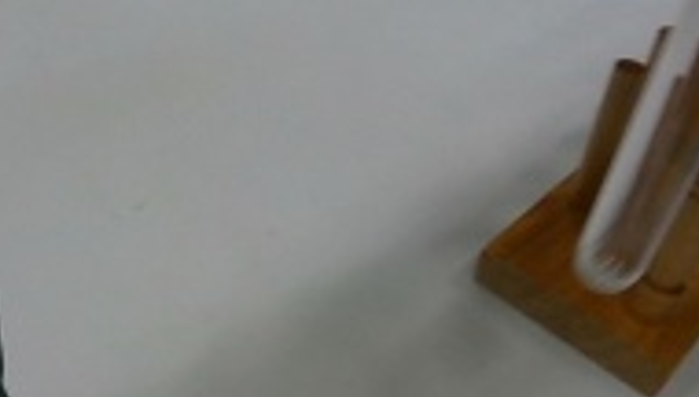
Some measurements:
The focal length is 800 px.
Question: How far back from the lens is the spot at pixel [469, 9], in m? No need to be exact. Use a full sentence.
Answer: The range from the camera to the spot at pixel [469, 9] is 0.42 m.

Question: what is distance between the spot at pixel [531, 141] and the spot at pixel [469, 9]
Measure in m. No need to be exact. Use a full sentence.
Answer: Measured in 3D, the distance from the spot at pixel [531, 141] to the spot at pixel [469, 9] is 0.11 m.

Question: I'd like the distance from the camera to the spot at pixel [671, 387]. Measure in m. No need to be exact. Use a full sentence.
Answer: The depth at the spot at pixel [671, 387] is 0.25 m.

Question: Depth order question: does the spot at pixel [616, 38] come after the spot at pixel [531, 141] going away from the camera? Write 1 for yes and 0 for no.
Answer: 1

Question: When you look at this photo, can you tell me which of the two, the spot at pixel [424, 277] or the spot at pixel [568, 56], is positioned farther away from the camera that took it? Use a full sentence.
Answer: Looking at the spot at pixel [424, 277] and the spot at pixel [568, 56], the one further back is the spot at pixel [568, 56].

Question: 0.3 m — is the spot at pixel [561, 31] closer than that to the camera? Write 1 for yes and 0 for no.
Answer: 0

